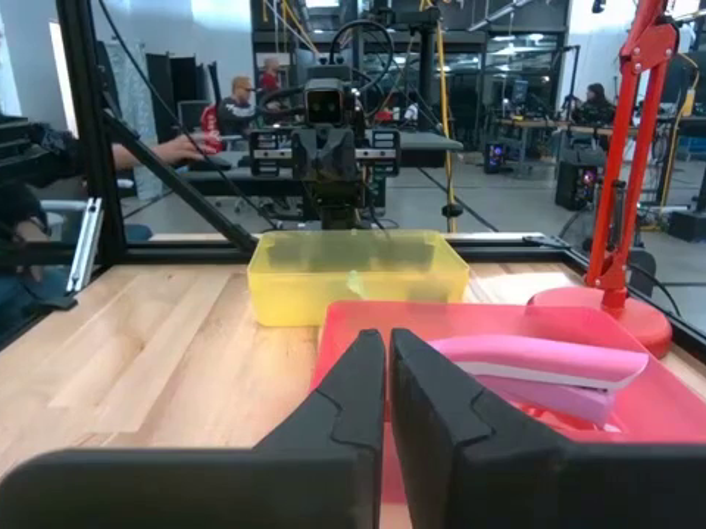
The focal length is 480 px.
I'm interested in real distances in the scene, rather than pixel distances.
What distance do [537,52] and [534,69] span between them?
0.17m

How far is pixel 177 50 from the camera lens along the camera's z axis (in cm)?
437.7

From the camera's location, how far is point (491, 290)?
0.67 meters

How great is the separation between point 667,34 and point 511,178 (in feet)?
19.03

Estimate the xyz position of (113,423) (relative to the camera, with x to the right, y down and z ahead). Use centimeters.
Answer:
(-19.5, 13.0, 38.1)

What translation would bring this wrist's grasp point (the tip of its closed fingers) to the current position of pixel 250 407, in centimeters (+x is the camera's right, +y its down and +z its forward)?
(-9.6, 10.4, 29.7)

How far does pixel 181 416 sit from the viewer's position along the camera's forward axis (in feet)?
1.29

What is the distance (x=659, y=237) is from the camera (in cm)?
398.9

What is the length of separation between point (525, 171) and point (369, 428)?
632.5 cm

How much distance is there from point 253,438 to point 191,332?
204mm

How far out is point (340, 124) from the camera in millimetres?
563

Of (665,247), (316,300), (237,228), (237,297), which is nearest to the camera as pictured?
(316,300)

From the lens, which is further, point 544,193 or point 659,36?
point 544,193

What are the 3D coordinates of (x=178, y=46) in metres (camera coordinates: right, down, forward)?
(-1.620, -2.026, 4.364)

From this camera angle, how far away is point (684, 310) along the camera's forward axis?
8.732ft

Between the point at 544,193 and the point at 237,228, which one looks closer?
the point at 237,228

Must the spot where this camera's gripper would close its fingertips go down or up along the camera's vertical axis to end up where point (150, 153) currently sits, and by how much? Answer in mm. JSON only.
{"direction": "up", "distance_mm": 185}

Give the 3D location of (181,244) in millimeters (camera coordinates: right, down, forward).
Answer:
(-288, -33, 791)

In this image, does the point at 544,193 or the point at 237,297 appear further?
the point at 544,193

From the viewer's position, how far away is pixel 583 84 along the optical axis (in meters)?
5.14

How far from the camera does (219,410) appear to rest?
0.40 m

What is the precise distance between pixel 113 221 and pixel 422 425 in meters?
0.77

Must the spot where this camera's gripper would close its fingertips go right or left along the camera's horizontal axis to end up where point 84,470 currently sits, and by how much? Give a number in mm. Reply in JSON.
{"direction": "left", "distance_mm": 27}

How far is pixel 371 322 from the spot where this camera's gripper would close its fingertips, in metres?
0.35

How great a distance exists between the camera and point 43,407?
39.9cm

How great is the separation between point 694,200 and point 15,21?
5720 millimetres

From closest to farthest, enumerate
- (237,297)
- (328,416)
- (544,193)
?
(328,416) → (237,297) → (544,193)
